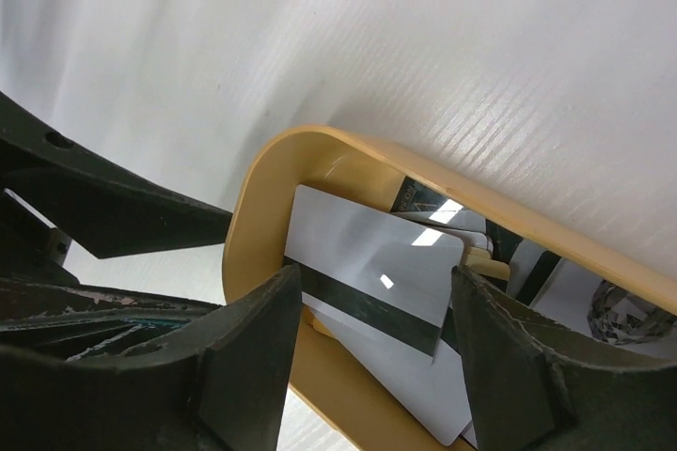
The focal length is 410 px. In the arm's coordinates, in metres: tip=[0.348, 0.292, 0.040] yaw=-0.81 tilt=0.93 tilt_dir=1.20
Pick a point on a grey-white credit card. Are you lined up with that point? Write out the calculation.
Grey-white credit card: pixel (377, 260)
Where the gripper would land if lowered straight down: (397, 265)
Offset right in the picture: about -0.010 m
Offset up in the picture: about 0.001 m
Picture right, in the arm's axes = (cos(yaw), sin(yaw)) = (cos(-0.81), sin(-0.81)) = (0.689, -0.724)
Picture up, in the arm's axes = (-sin(yaw), cos(yaw)) = (0.724, 0.689)
Move = offset right * picture right + offset up * picture up = -0.010 * (0.689, -0.724) + 0.001 * (0.724, 0.689) = (-0.006, 0.008) m
New position = tip + move = (0.348, 0.292) + (-0.006, 0.008) = (0.342, 0.300) m
Distance to move = sqrt((-0.006)^2 + 0.008^2) = 0.010 m
Lined up (within 0.02 m)? 0.010 < 0.02, so yes
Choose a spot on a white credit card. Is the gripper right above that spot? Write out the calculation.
White credit card: pixel (427, 385)
Where the gripper would land if lowered straight down: (397, 265)
Offset right in the picture: about 0.012 m
Offset up in the picture: about -0.048 m
Picture right, in the arm's axes = (cos(yaw), sin(yaw)) = (cos(-0.81), sin(-0.81)) = (0.689, -0.724)
Picture up, in the arm's axes = (-sin(yaw), cos(yaw)) = (0.724, 0.689)
Move = offset right * picture right + offset up * picture up = 0.012 * (0.689, -0.724) + (-0.048) * (0.724, 0.689) = (-0.026, -0.042) m
New position = tip + move = (0.348, 0.292) + (-0.026, -0.042) = (0.322, 0.250) m
Distance to move = sqrt((-0.026)^2 + (-0.042)^2) = 0.049 m
Lined up (within 0.02 m)? 0.049 >= 0.02, so no
